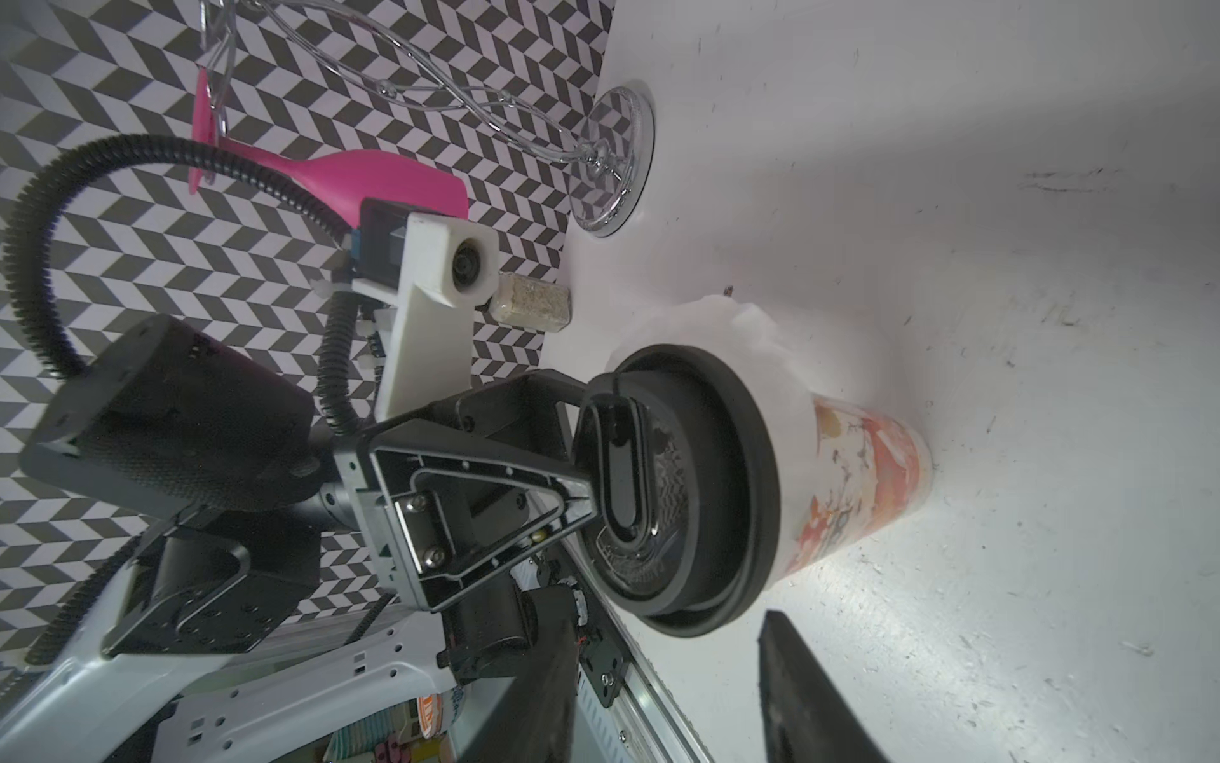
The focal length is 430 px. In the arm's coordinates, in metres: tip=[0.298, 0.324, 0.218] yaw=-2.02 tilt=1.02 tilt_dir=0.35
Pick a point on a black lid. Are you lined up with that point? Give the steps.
Black lid: pixel (692, 490)
Where the gripper would land if lowered vertically: (629, 634)
Gap right in the picture ≈ 0.003 m
Gap up in the picture ≈ 0.029 m
Picture right, in the arm's axes = (cos(yaw), sin(yaw)) = (cos(-2.02), sin(-2.02)) = (-0.434, -0.901)
Picture up, in the arm's axes = (-sin(yaw), cos(yaw)) = (0.901, -0.434)
Move = gap right × picture right + gap up × picture up = 0.003 × (-0.434, -0.901) + 0.029 × (0.901, -0.434) = (0.025, -0.015) m
Target = tip + move = (0.298, 0.324) + (0.025, -0.015) = (0.323, 0.309) m
Distance to move = √(0.025² + (-0.015)²) = 0.029 m
Lined up (within 0.02 m)? 0.029 ≥ 0.02, so no
